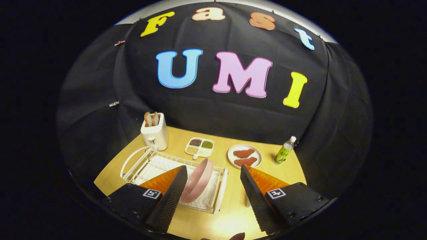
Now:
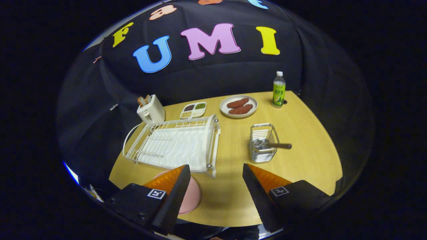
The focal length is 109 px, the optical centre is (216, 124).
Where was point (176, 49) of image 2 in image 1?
[204, 71]
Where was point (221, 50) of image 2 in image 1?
[247, 90]
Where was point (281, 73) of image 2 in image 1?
[293, 139]
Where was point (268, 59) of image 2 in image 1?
[285, 111]
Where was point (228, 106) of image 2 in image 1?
[234, 153]
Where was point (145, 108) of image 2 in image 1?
[152, 131]
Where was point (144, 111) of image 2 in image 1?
[149, 134]
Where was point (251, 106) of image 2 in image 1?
[255, 159]
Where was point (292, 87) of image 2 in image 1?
hidden
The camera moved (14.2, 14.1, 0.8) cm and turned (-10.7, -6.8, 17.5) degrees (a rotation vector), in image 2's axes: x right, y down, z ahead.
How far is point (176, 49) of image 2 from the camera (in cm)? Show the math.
Same point in image 1: (204, 71)
Lens distortion: too large to triangulate
Estimated depth ≈ 52.4 cm
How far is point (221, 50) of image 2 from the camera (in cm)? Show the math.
Same point in image 1: (247, 90)
Lens distortion: too large to triangulate
Estimated depth ≈ 55.0 cm
